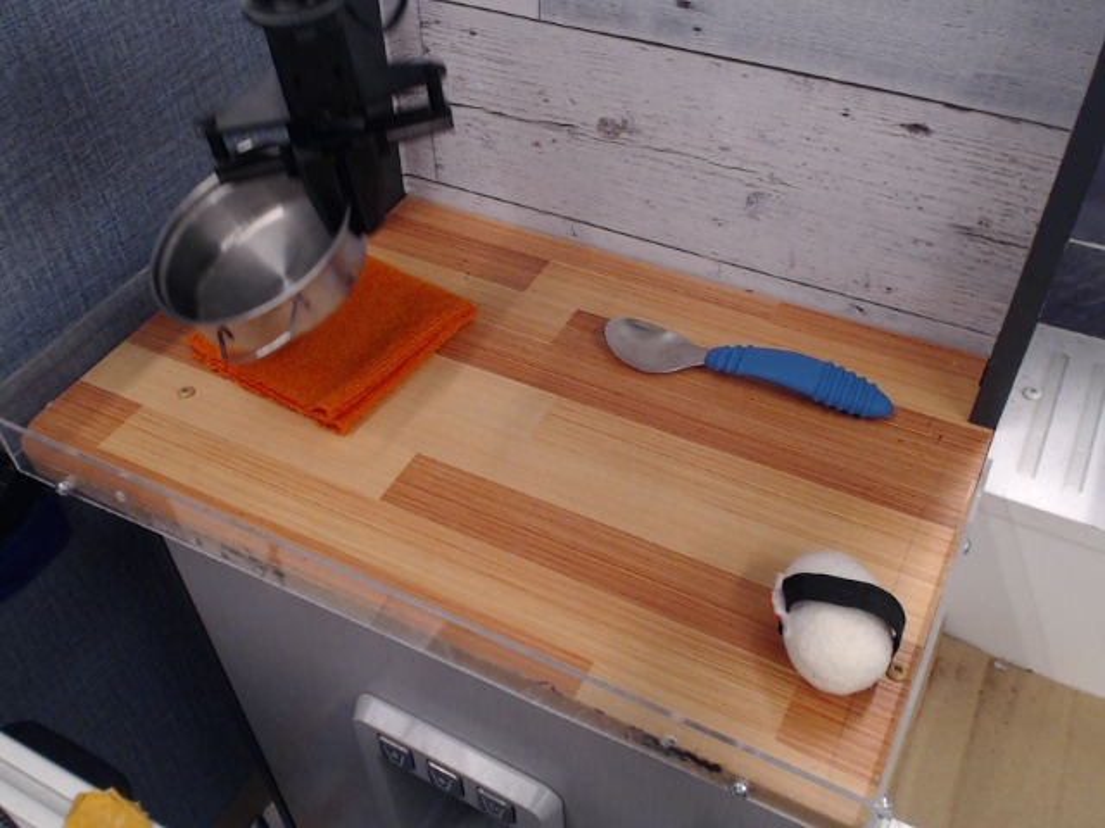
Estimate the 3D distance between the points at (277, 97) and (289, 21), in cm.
5.3
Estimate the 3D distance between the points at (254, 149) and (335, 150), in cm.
3.3
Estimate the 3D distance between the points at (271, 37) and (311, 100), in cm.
3.0
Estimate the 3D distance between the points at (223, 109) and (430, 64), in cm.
8.5
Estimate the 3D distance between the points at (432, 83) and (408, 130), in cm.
2.4
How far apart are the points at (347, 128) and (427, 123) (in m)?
0.033
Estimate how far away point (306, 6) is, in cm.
37.8
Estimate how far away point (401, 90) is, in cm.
42.1
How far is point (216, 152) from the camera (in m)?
0.423
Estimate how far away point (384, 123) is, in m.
0.437
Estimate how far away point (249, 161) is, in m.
0.427
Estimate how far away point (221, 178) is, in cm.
42.9
